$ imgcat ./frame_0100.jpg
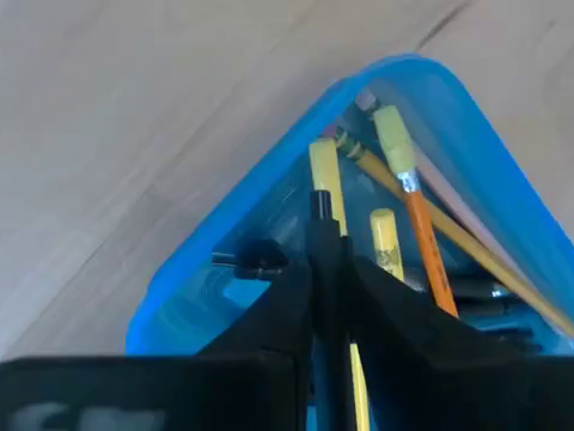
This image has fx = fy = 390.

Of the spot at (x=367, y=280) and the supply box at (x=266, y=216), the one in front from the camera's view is the spot at (x=367, y=280).
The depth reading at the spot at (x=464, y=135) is 164 mm.
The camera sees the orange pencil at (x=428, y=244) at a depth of 149 mm.
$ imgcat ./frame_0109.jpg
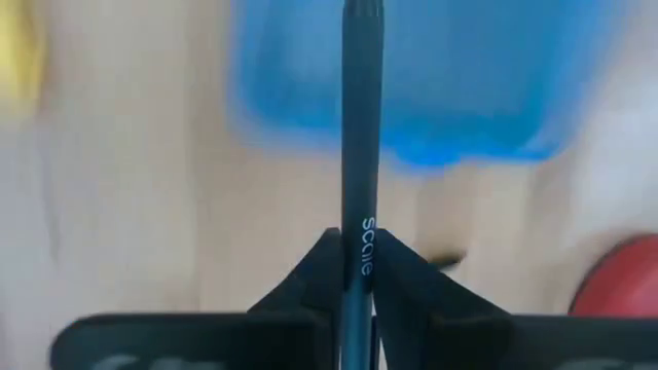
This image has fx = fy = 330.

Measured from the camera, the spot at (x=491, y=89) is 232 mm away.
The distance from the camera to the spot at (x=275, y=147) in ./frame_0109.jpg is 196 mm.
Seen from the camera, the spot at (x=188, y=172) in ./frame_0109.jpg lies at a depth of 186 mm.
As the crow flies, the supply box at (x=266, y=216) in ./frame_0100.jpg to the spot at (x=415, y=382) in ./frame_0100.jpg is 100 mm.
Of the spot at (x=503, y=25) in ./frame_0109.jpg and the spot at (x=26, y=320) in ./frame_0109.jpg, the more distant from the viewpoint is the spot at (x=503, y=25) in ./frame_0109.jpg.
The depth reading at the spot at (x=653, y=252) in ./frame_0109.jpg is 274 mm.
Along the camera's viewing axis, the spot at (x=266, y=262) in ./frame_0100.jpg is 153 mm out.
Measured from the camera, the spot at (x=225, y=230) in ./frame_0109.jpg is 197 mm away.
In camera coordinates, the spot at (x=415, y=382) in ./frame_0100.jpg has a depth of 62 mm.
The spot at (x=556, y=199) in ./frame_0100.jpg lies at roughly 196 mm from the camera.
